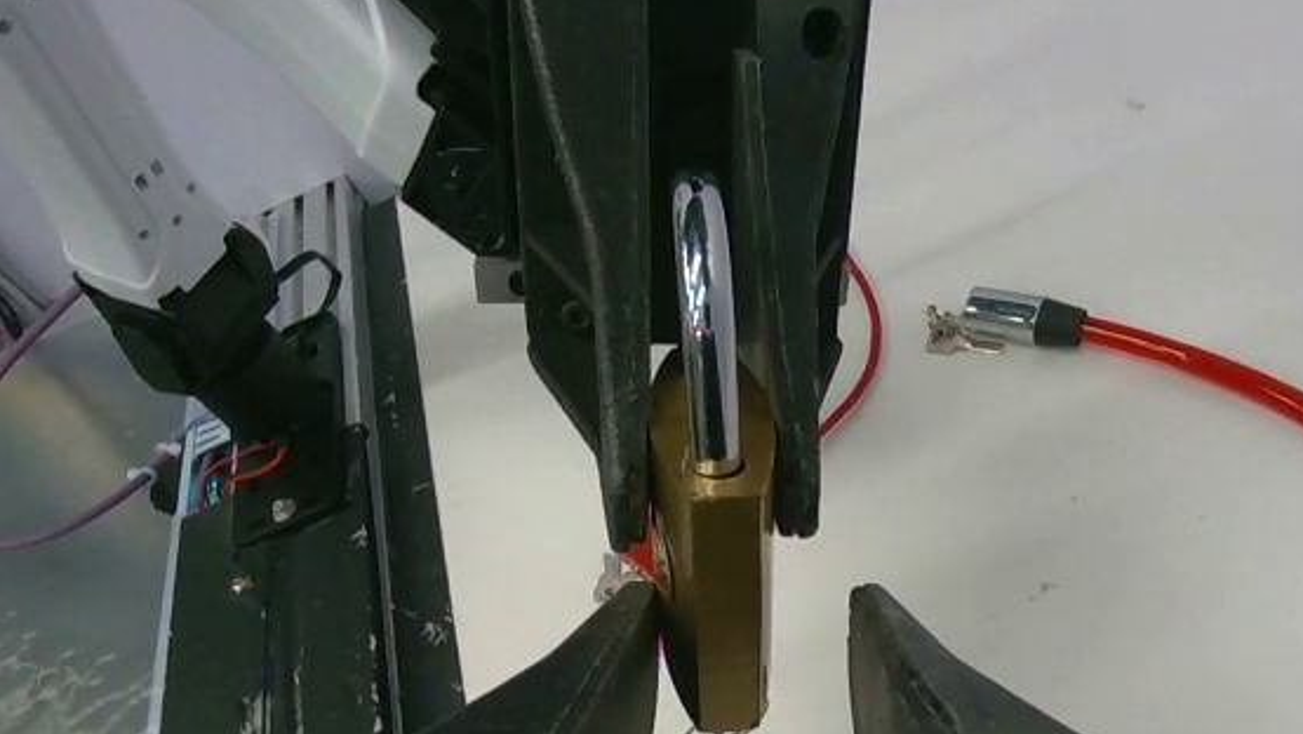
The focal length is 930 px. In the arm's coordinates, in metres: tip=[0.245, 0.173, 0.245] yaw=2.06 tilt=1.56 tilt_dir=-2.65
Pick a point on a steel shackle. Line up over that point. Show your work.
Steel shackle: at (702, 292)
Where the gripper would land: (754, 603)
Gap right in the picture ≈ 0.010 m (measured parallel to the ground, though from here the point appears left of the landing spot)
Gap up in the picture ≈ 0.005 m
Picture right, in the arm's axes = (cos(yaw), sin(yaw)) = (cos(2.06), sin(2.06)) = (-0.470, 0.883)
Picture up, in the arm's axes = (-sin(yaw), cos(yaw)) = (-0.883, -0.470)
Move = gap right × picture right + gap up × picture up = 0.010 × (-0.470, 0.883) + 0.005 × (-0.883, -0.470) = (-0.009, 0.006) m
New position = tip + move = (0.245, 0.173) + (-0.009, 0.006) = (0.236, 0.179) m
Distance to move = √((-0.009)² + 0.006²) = 0.011 m
Lined up to begin with (within 0.02 m)? 0.011 < 0.02, so yes
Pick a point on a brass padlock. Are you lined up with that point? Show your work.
Brass padlock: at (711, 561)
Where the gripper would land: (754, 603)
Gap right in the picture ≈ 0.003 m
Gap up in the picture ≈ -0.014 m (measured parallel to the ground, though from here the point appears above the landing spot)
Picture right, in the arm's axes = (cos(yaw), sin(yaw)) = (cos(2.06), sin(2.06)) = (-0.470, 0.883)
Picture up, in the arm's axes = (-sin(yaw), cos(yaw)) = (-0.883, -0.470)
Move = gap right × picture right + gap up × picture up = 0.003 × (-0.470, 0.883) + (-0.014) × (-0.883, -0.470) = (0.011, 0.009) m
New position = tip + move = (0.245, 0.173) + (0.011, 0.009) = (0.256, 0.182) m
Distance to move = √(0.011² + 0.009²) = 0.014 m
Lined up (within 0.02 m)? 0.014 < 0.02, so yes
